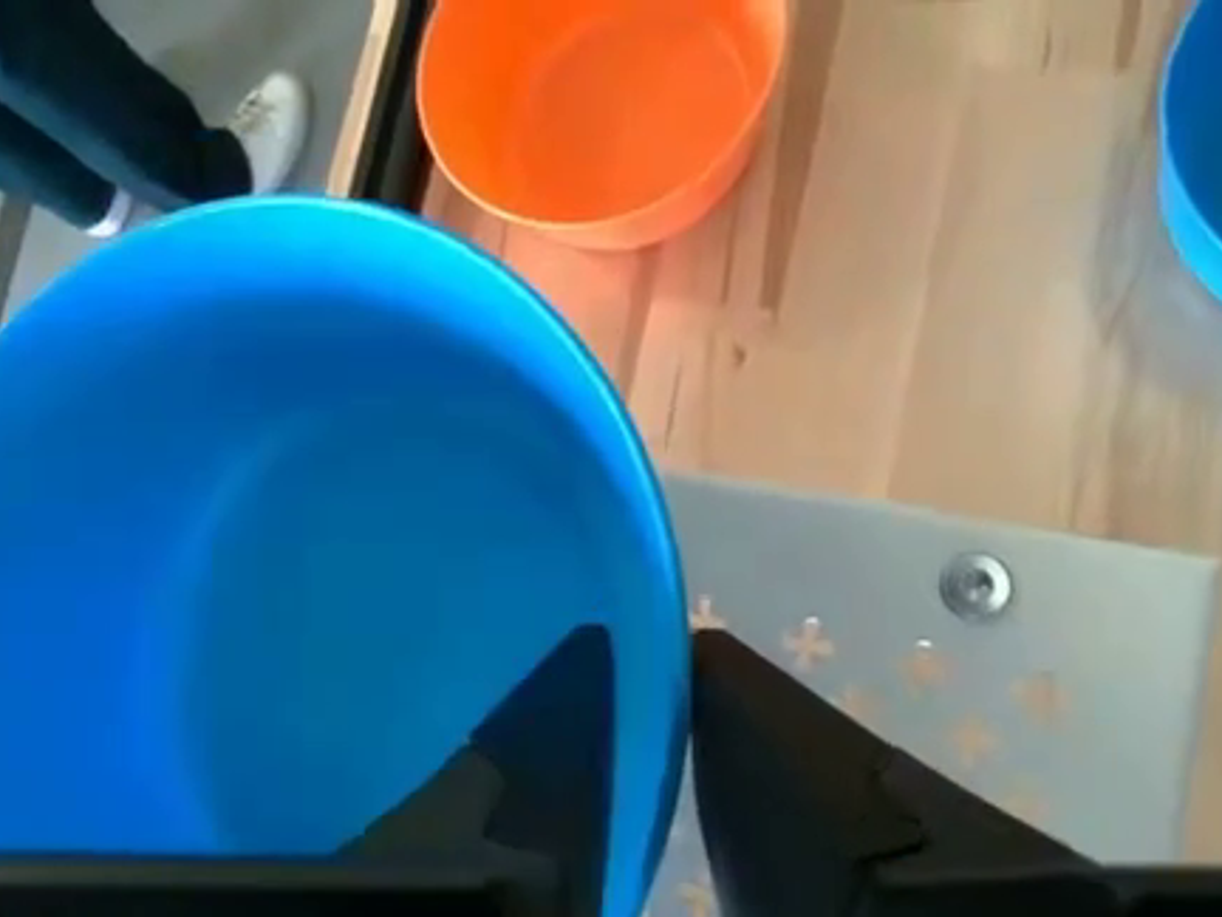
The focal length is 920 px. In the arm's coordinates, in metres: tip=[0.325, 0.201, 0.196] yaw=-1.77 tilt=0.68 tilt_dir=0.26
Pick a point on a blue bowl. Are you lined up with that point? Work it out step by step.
Blue bowl: pixel (281, 496)
Where the gripper would land if it went straight down: (825, 721)
Error right in the image ≈ -0.070 m
Error up in the image ≈ 0.033 m
Image right, in the arm's axes = (cos(yaw), sin(yaw)) = (cos(-1.77), sin(-1.77)) = (-0.198, -0.980)
Image up, in the arm's axes = (-sin(yaw), cos(yaw)) = (0.980, -0.198)
Move = error right × image right + error up × image up = -0.070 × (-0.198, -0.980) + 0.033 × (0.980, -0.198) = (0.046, 0.062) m
Goal = tip + move = (0.325, 0.201) + (0.046, 0.062) = (0.371, 0.263) m
Distance to move = √(0.046² + 0.062²) = 0.077 m
Lined up (within 0.02 m)? 0.077 ≥ 0.02, so no
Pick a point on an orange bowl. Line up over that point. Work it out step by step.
Orange bowl: pixel (589, 97)
Where the gripper would land if it went straight down: (825, 721)
Error right in the image ≈ -0.066 m
Error up in the image ≈ 0.218 m
Image right, in the arm's axes = (cos(yaw), sin(yaw)) = (cos(-1.77), sin(-1.77)) = (-0.198, -0.980)
Image up, in the arm's axes = (-sin(yaw), cos(yaw)) = (0.980, -0.198)
Move = error right × image right + error up × image up = -0.066 × (-0.198, -0.980) + 0.218 × (0.980, -0.198) = (0.227, 0.022) m
Goal = tip + move = (0.325, 0.201) + (0.227, 0.022) = (0.552, 0.223) m
Distance to move = √(0.227² + 0.022²) = 0.228 m
Lined up before moving (within 0.02 m)? 0.228 ≥ 0.02, so no
